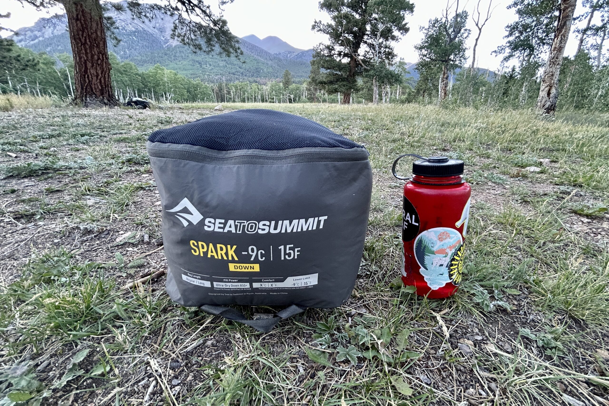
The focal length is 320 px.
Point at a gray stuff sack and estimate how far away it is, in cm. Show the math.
Location: (260, 213)
Edge pixels: (150, 163), (360, 255)
Size in pixels = sqrt((360 - 150)**2 + (255 - 163)**2) = 229 px
Real size ~ 30.1 cm
Depth = focal length * real size / size in pixels = 320 * 30.1 / 229 = 42.1 cm
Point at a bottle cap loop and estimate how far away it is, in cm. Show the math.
Location: (431, 166)
Edge pixels: (391, 166), (463, 167)
Size in pixels = sqrt((463 - 391)**2 + (167 - 166)**2) = 72 px
Real size ~ 10.4 cm
Depth = focal length * real size / size in pixels = 320 * 10.4 / 72 = 46.2 cm
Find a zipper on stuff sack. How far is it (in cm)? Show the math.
Location: (257, 156)
Edge pixels: (149, 154), (366, 158)
Size in pixels = sqrt((366 - 149)**2 + (158 - 154)**2) = 217 px
Real size ~ 28.4 cm
Depth = focal length * real size / size in pixels = 320 * 28.4 / 217 = 41.9 cm
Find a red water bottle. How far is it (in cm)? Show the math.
Location: (434, 225)
Edge pixels: (433, 298), (435, 157)
Size in pixels = sqrt((435 - 433)**2 + (298 - 157)**2) = 141 px
Real size ~ 21.3 cm
Depth = focal length * real size / size in pixels = 320 * 21.3 / 141 = 48.3 cm
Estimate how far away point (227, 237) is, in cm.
40.7
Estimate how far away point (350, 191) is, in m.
0.435
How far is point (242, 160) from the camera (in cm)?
41.5
